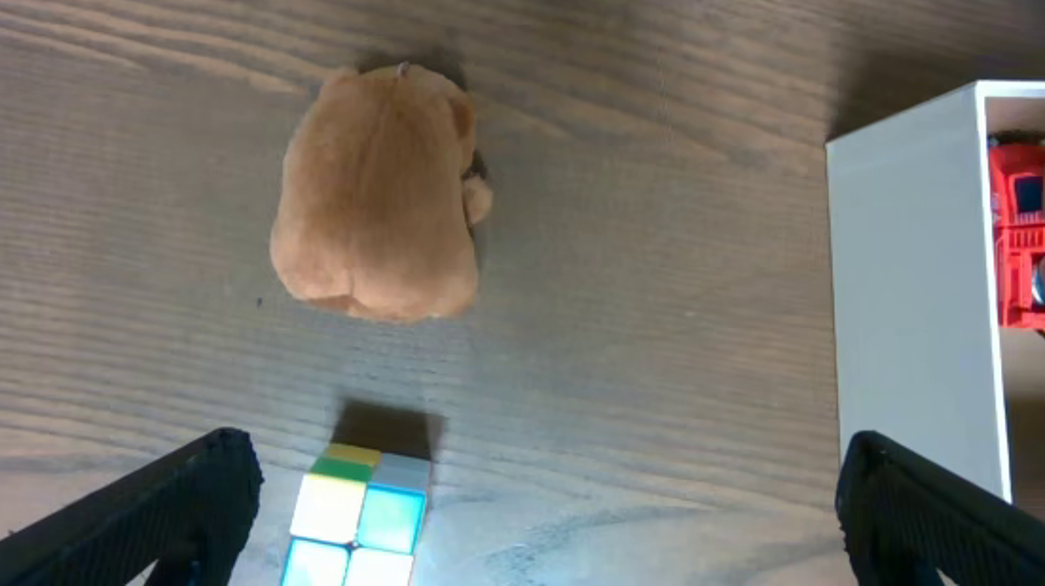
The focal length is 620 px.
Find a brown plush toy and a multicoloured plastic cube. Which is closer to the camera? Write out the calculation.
Brown plush toy: at (372, 251), depth ≈ 22.8 cm
Multicoloured plastic cube: at (359, 509), depth ≈ 25.2 cm
Compare the depths: 22.8 < 25.2
Closer: brown plush toy
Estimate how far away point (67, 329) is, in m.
0.28
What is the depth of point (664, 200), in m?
0.33
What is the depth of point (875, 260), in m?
0.30
